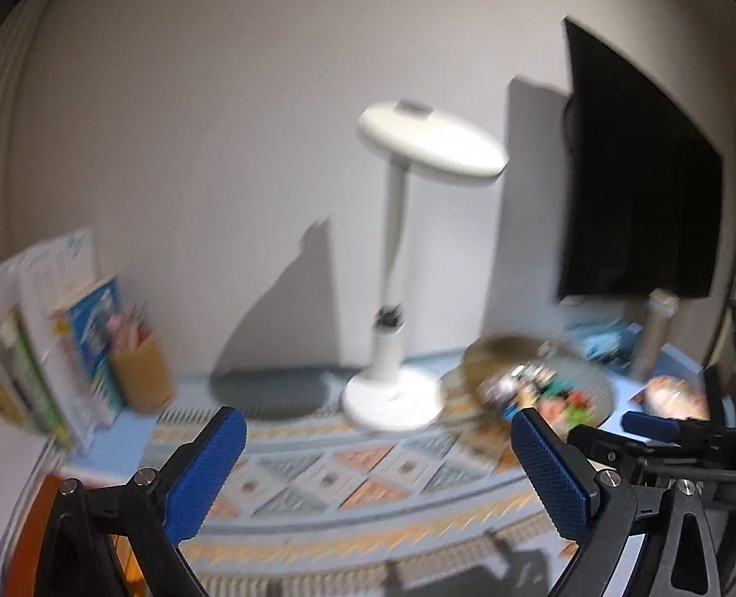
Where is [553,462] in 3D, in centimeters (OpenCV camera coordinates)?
(5.4, 4.7, 7.1)

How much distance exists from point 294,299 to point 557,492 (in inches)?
18.77

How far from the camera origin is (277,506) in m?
0.296

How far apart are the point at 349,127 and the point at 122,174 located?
1.227ft

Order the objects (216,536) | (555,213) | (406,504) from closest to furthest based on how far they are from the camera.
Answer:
(216,536), (406,504), (555,213)

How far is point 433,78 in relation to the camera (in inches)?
16.38

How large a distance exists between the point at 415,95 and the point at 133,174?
463 mm

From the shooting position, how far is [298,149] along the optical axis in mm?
426

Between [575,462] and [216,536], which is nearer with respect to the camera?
[575,462]

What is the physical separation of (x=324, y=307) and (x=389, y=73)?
1.306 ft

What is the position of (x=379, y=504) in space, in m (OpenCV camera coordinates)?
(0.012, 0.233, 0.307)

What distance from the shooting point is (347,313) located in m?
0.534

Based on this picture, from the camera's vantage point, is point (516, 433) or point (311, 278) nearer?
point (516, 433)

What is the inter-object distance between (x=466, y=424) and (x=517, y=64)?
2.088ft

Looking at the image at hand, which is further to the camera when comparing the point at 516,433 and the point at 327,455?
the point at 327,455

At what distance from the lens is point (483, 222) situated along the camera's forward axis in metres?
0.521

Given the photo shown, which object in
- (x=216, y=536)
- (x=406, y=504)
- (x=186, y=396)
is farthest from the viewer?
(x=186, y=396)

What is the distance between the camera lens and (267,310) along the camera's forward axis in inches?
19.82

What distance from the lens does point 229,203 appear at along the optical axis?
433 millimetres

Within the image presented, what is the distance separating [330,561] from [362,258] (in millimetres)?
423

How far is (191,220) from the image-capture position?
1.404ft

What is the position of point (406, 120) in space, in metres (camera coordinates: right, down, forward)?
(0.039, -0.189, 0.297)

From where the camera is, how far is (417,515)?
292mm
